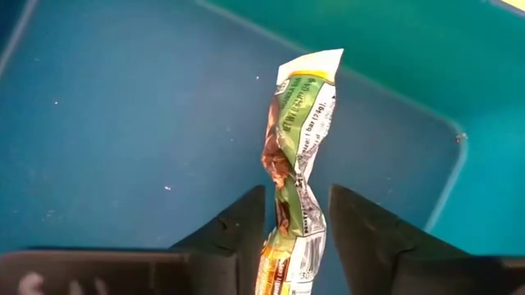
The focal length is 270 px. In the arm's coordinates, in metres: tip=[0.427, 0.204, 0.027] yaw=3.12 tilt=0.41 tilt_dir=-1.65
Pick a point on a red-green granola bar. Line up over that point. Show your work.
Red-green granola bar: at (299, 123)
Where the gripper would land: (289, 196)
Offset right in the image ≈ 0.003 m
Offset up in the image ≈ 0.029 m
Image right, in the arm's axes = (cos(yaw), sin(yaw)) = (cos(3.12), sin(3.12)) = (-1.000, 0.022)
Image up, in the arm's axes = (-sin(yaw), cos(yaw)) = (-0.022, -1.000)
Move = offset right × image right + offset up × image up = 0.003 × (-1.000, 0.022) + 0.029 × (-0.022, -1.000) = (-0.004, -0.029) m
New position = tip + move = (0.427, 0.204) + (-0.004, -0.029) = (0.423, 0.175) m
Distance to move = √((-0.004)² + (-0.029)²) = 0.029 m
Already lined up (within 0.02 m)? 0.029 ≥ 0.02, so no
